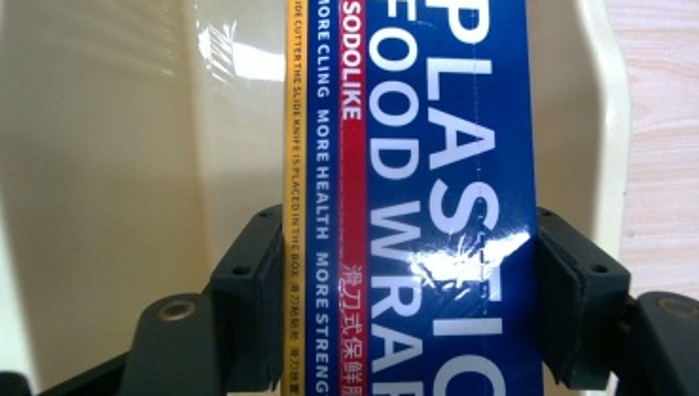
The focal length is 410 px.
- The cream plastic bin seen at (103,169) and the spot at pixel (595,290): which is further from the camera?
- the cream plastic bin seen at (103,169)
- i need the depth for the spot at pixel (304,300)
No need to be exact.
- 0.08 meters
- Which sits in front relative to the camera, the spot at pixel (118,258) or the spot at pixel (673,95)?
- the spot at pixel (118,258)
